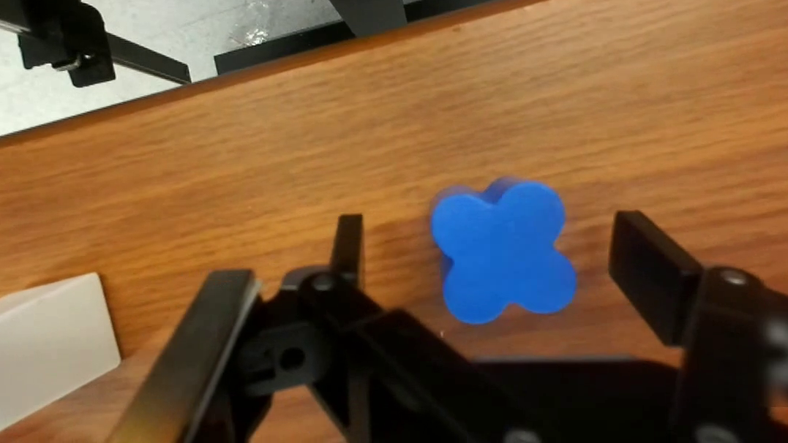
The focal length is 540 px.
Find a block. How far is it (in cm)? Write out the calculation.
Location: (504, 252)
Edge pixels: (445, 260), (555, 240)
Apparent span = sqrt((555 - 445)^2 + (260 - 240)^2) = 112 px
Actual span ≈ 3.1 cm
Distance from the camera = focal length * actual span / apparent span = 540 * 3.1 / 112 = 14.9 cm
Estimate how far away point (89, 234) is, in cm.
19.6
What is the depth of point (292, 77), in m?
0.188
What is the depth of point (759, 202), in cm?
17.5
